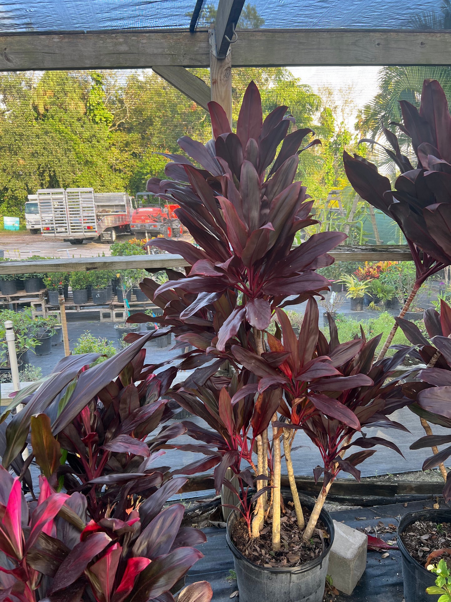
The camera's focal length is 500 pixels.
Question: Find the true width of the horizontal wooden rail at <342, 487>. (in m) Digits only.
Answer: 0.09

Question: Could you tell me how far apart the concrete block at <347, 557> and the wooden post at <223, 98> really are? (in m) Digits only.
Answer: 1.71

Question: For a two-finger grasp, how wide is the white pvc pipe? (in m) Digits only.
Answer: 0.03

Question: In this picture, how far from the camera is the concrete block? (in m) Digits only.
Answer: 1.69

